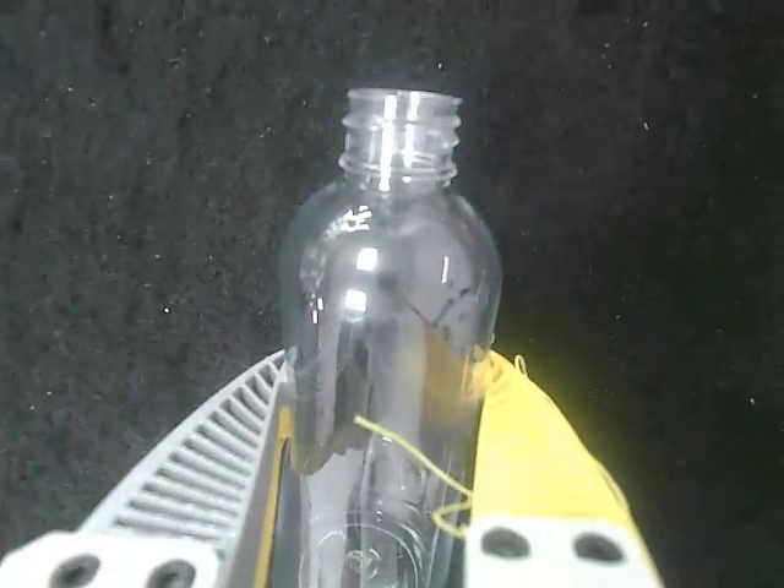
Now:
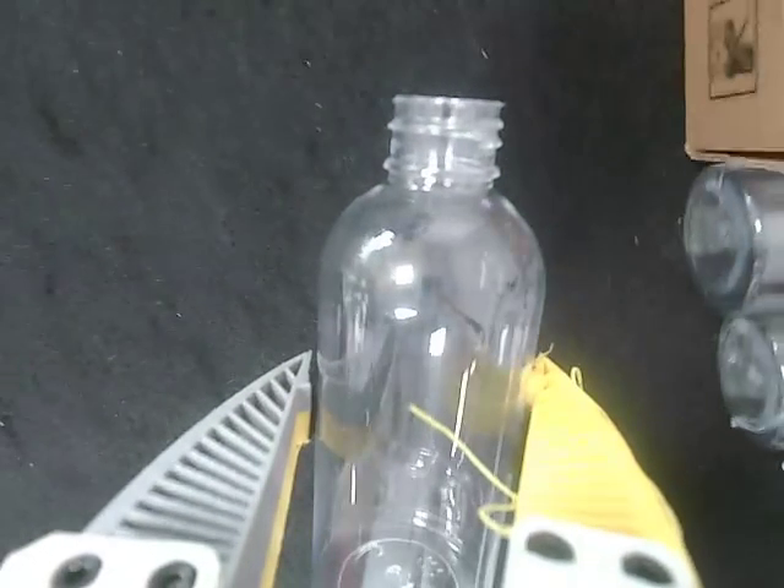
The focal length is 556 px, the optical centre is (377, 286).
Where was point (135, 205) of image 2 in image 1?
[166, 159]
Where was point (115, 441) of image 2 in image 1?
[19, 439]
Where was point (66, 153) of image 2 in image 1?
[108, 72]
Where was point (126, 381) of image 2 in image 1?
[64, 368]
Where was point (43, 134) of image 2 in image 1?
[90, 40]
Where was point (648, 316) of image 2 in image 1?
[730, 496]
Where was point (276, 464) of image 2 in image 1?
on the gripper
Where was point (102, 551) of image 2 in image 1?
on the gripper
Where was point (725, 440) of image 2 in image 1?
out of view
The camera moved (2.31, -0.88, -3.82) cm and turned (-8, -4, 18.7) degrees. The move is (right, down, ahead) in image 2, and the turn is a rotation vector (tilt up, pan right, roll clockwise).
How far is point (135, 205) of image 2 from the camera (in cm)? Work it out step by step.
Same point in image 1: (166, 159)
Lens distortion: small
Without the rotation = (166, 159) rotated by (8, 4, -18.7) degrees = (161, 150)
Parallax in y = 150 - 205 = -55 px
Pixels from centre = 150 - 286 = -136 px
Depth = (focal length * move down - pixels from centre * move ahead) / parallax = (556 * (-0.88) - (-136) * (-3.82)) / (-55) = (-489.28 - 519.52) / (-55) = -1008.8 / (-55) = 18.3 cm
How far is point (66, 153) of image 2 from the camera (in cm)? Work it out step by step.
Same point in image 1: (108, 72)
Lens distortion: small
Without the rotation = (108, 72) rotated by (8, 4, -18.7) degrees = (74, 84)
Parallax in y = 84 - 153 = -69 px
Pixels from centre = 84 - 286 = -202 px
Depth = (focal length * move down - pixels from centre * move ahead) / parallax = (556 * (-0.88) - (-202) * (-3.82)) / (-69) = (-489.28 - 771.64) / (-69) = -1260.92 / (-69) = 18.3 cm
